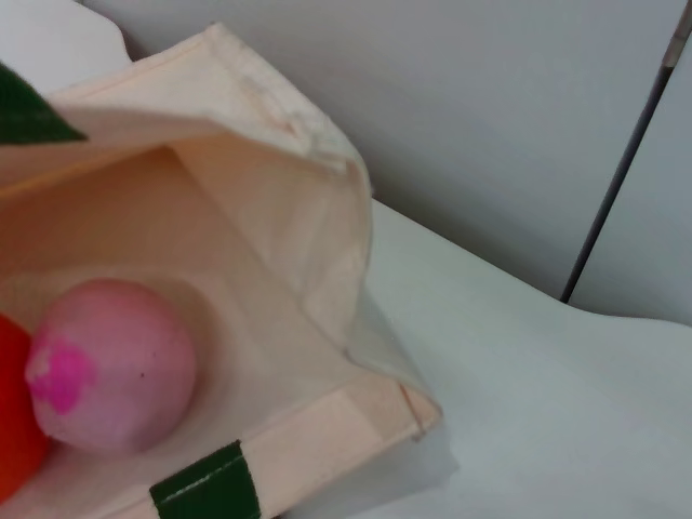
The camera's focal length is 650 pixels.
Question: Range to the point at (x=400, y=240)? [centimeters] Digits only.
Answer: 32.3

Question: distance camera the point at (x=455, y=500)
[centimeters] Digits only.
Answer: 24.7

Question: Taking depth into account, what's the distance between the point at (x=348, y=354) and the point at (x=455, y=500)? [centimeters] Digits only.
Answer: 7.2

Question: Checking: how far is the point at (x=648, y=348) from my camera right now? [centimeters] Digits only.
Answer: 28.5

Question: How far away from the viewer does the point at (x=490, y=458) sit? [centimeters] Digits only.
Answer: 25.6

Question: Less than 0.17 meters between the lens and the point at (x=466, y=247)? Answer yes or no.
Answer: no

